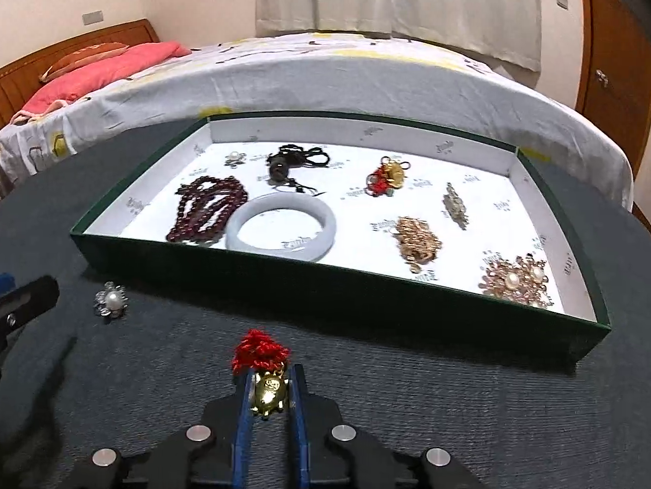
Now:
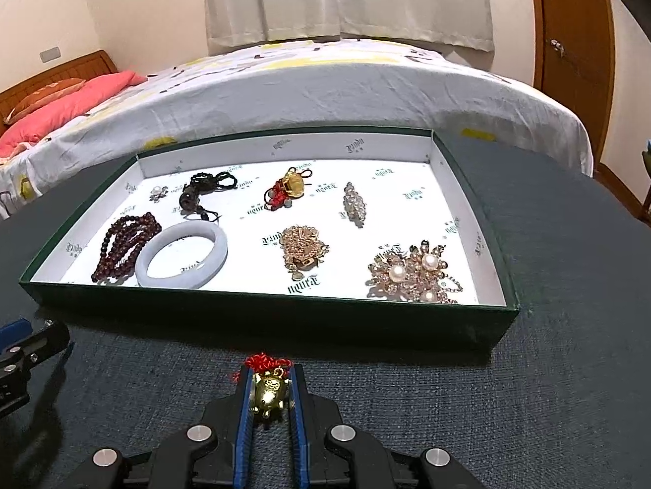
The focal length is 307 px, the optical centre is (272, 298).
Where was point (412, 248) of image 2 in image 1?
[518, 258]
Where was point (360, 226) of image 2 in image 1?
[463, 228]
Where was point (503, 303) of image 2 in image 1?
[595, 320]
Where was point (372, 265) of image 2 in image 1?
[481, 269]
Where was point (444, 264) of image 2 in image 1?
[546, 279]
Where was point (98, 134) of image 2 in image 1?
[149, 96]
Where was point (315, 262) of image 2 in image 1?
[431, 257]
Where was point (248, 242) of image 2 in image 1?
[355, 224]
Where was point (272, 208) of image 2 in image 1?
[374, 194]
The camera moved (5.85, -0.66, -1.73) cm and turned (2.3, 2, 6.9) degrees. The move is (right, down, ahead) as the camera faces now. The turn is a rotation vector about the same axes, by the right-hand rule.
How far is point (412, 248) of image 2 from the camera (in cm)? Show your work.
Same point in image 1: (518, 258)
Lens distortion: too large to triangulate
Depth by eye ≈ 16.1 cm
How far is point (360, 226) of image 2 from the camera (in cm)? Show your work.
Same point in image 1: (463, 228)
Lens distortion: too large to triangulate
Depth by eye ≈ 20.2 cm
